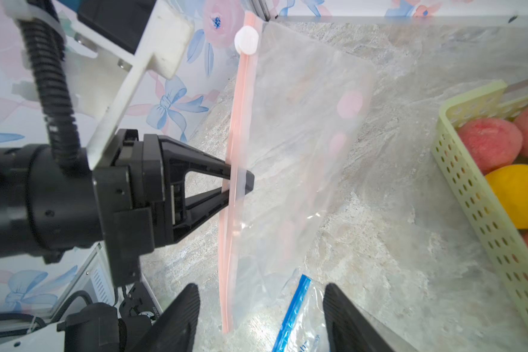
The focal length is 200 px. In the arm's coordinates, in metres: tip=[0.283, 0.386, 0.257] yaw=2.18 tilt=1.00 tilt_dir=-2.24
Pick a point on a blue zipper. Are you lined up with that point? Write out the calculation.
Blue zipper: at (296, 302)
Going straight down, the gripper lands at: (334, 292)
Offset right in the image ≈ -0.056 m
Offset up in the image ≈ -0.014 m
Image right, in the arm's axes = (cos(yaw), sin(yaw)) = (cos(2.18), sin(2.18)) = (-0.572, 0.820)
Image up, in the arm's axes = (-sin(yaw), cos(yaw)) = (-0.820, -0.572)
Move = offset right * image right + offset up * image up = -0.056 * (-0.572, 0.820) + (-0.014) * (-0.820, -0.572) = (0.044, -0.038) m
Target = tip + move = (0.283, 0.386) + (0.044, -0.038) = (0.327, 0.348) m
Distance to move = sqrt(0.044^2 + (-0.038)^2) = 0.058 m
Lined up (within 0.02 m)? 0.058 >= 0.02, so no
